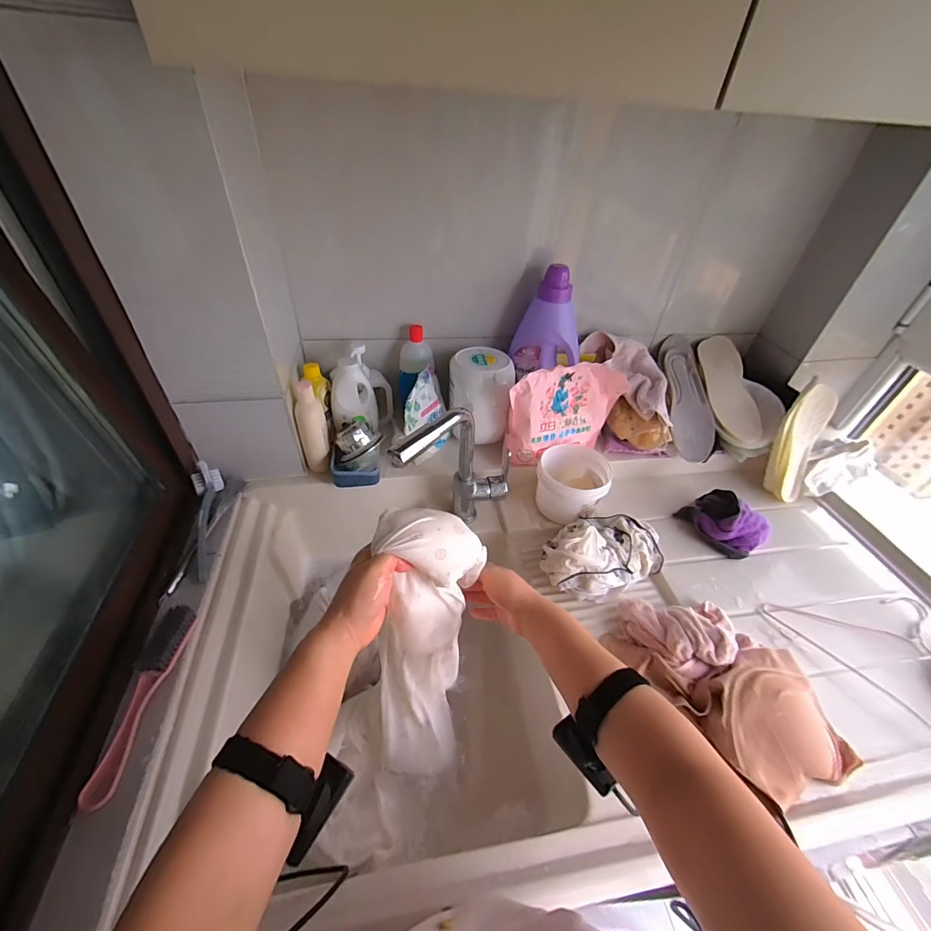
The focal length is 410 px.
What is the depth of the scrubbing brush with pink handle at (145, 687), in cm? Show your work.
Edges: (185, 605), (85, 813)
Real size ≈ 26.0 cm
Size in pixels = sqrt((185 - 85)^2 + (813 - 605)^2) = 231 px
Depth = focal length * real size / size in pixels = 410 * 26.0 / 231 = 46.1 cm
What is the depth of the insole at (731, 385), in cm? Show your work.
Edges: (710, 337), (747, 448)
Real size ≈ 24.6 cm
Size in pixels = sqrt((747 - 710)^2 + (448 - 337)^2) = 117 px
Depth = focal length * real size / size in pixels = 410 * 24.6 / 117 = 86.2 cm
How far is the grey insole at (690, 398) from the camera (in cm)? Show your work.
Edges: (676, 334), (699, 463)
Real size ≈ 27.0 cm
Size in pixels = sqrt((699 - 676)^2 + (463 - 334)^2) = 131 px
Depth = focal length * real size / size in pixels = 410 * 27.0 / 131 = 84.5 cm
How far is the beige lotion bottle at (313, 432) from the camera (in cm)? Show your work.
Edges: (301, 380), (323, 473)
Real size ≈ 16.2 cm
Size in pixels = sqrt((323 - 301)^2 + (473 - 380)^2) = 96 px
Depth = focal length * real size / size in pixels = 410 * 16.2 / 96 = 69.2 cm
